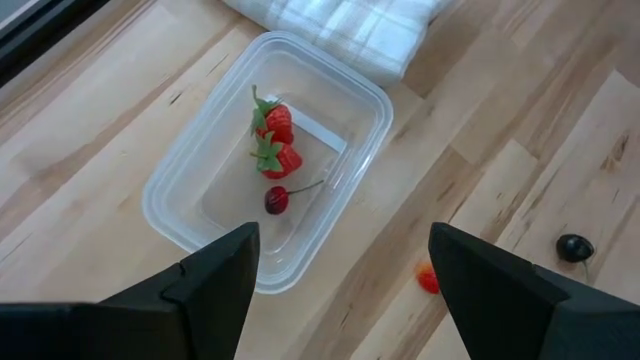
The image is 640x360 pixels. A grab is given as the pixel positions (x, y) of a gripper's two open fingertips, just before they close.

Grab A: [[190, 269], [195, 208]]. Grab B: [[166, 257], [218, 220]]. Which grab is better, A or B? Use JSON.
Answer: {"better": "B", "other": "off_balance"}

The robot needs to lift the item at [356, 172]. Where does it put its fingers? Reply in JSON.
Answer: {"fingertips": [[240, 193], [318, 129]]}

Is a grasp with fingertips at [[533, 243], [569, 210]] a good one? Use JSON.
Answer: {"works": false, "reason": "misses"}

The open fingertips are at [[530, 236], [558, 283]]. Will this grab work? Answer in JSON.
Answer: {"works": false, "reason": "misses"}

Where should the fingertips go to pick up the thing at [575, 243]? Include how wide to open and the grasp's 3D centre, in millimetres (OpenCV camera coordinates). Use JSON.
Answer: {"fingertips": [[563, 223], [568, 273]], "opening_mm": 45, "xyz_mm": [225, 60, 295]}

